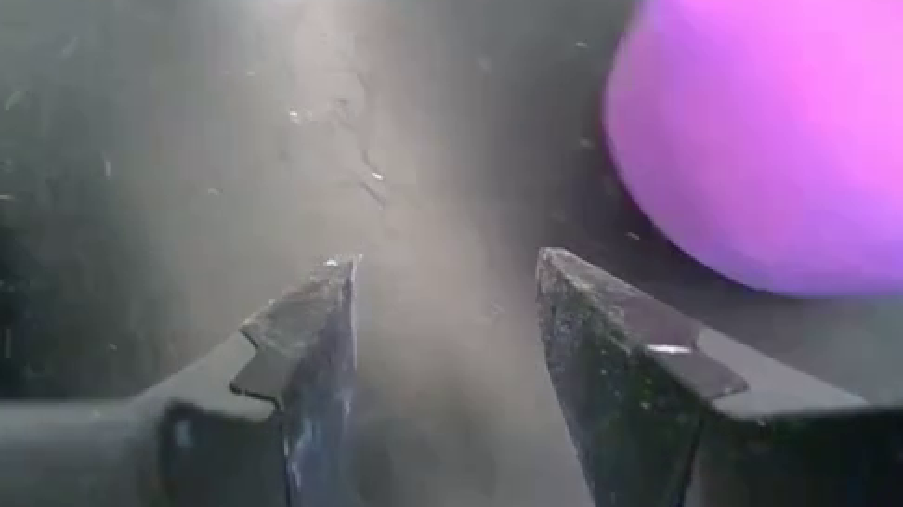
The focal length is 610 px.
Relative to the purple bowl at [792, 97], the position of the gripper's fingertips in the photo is lower.
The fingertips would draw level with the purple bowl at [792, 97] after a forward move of 0.016m.
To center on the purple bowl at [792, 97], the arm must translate right.
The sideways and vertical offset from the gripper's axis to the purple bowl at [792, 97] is 0.066m to the right and 0.031m up.
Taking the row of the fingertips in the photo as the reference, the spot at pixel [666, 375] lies below it.
